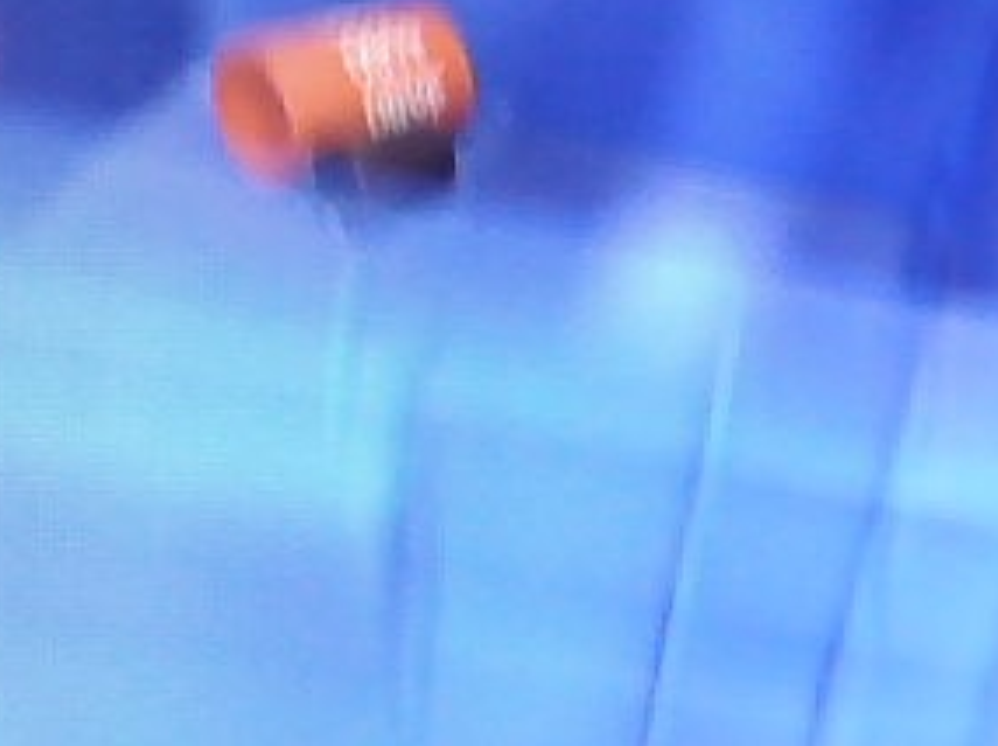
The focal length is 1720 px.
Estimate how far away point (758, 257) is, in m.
0.615
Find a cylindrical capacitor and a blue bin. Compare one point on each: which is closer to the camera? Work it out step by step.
Cylindrical capacitor: at (348, 92), depth ≈ 57.9 cm
Blue bin: at (768, 411), depth ≈ 24.6 cm
Compare the depths: 24.6 < 57.9
Answer: blue bin
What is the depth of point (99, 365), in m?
0.252
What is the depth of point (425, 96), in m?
0.603
